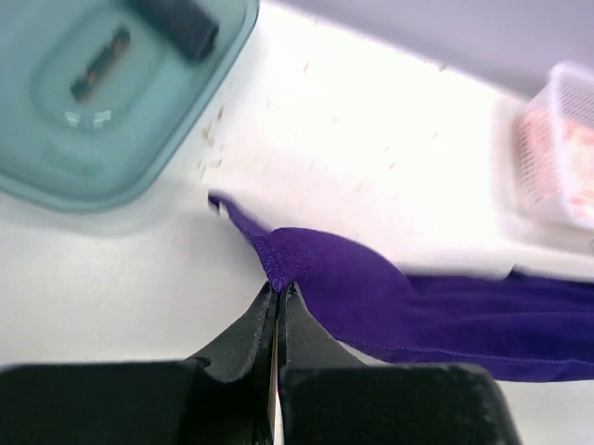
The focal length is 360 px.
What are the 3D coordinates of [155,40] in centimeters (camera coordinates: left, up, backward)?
(18.4, 23.1, -44.6)

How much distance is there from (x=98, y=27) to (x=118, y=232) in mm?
246

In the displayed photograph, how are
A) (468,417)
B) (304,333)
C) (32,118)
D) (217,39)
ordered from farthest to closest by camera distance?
(217,39) > (32,118) > (304,333) > (468,417)

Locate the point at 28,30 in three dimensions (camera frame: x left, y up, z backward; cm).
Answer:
(30.2, 21.5, -39.5)

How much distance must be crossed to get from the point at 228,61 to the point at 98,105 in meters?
0.157

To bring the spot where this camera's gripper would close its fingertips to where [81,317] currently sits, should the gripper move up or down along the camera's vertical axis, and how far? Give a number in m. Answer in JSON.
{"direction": "down", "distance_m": 0.070}

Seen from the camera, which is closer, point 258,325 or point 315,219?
point 258,325

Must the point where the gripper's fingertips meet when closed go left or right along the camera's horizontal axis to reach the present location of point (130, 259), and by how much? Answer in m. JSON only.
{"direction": "left", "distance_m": 0.181}

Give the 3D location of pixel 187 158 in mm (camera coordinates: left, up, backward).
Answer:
(139, 81, -437)

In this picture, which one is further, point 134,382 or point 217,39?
point 217,39

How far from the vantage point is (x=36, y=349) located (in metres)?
0.349

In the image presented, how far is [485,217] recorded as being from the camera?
0.580 metres

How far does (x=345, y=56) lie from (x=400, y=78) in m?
0.099

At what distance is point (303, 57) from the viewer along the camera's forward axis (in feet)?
1.724

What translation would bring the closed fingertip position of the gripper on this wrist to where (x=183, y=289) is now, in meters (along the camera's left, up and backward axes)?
(0.126, -0.048, -0.257)

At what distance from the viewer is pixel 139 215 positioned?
1.331 ft

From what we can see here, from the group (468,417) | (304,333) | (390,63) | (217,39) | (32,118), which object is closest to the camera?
(468,417)

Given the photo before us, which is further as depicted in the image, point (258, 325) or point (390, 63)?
point (390, 63)

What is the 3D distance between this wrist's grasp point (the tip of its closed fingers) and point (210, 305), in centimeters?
28.9

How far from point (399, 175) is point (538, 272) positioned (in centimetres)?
29.7

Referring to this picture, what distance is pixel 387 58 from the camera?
0.580 meters

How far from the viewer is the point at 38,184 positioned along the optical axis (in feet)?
1.219

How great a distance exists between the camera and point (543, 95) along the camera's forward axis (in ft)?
1.826

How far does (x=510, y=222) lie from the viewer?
0.595 metres

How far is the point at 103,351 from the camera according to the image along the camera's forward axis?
1.205ft

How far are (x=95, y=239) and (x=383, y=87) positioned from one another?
0.456 metres

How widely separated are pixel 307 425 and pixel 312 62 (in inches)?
22.07
